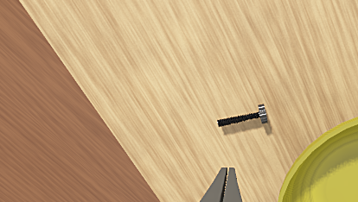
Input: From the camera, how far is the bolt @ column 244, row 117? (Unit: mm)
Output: 199 millimeters
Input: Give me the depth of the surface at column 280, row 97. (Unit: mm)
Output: 198 millimeters
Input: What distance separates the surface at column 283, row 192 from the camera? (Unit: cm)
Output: 17.4 centimeters
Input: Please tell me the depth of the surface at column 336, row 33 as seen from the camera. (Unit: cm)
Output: 17.8 centimeters
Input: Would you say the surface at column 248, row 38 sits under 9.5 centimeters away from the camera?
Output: nope
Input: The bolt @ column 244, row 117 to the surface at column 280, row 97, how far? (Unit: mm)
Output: 31 millimeters
